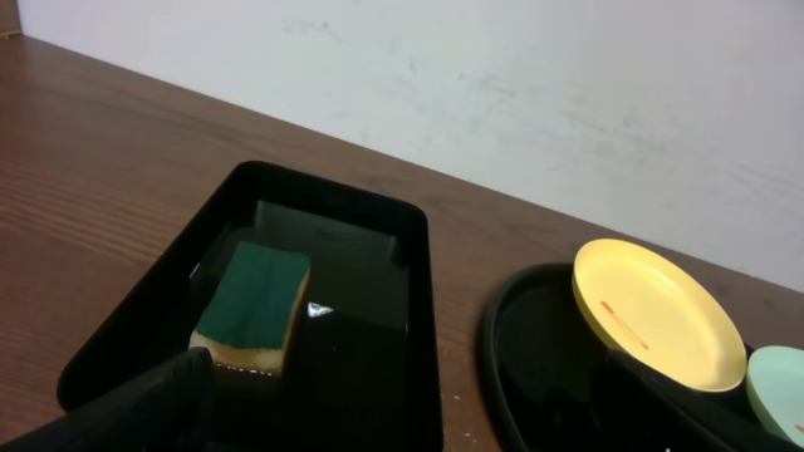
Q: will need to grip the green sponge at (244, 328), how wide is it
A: Somewhere near 5.4 cm.
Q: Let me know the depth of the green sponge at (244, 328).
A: Roughly 25.3 cm.
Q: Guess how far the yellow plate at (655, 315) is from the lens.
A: Roughly 43.8 cm.
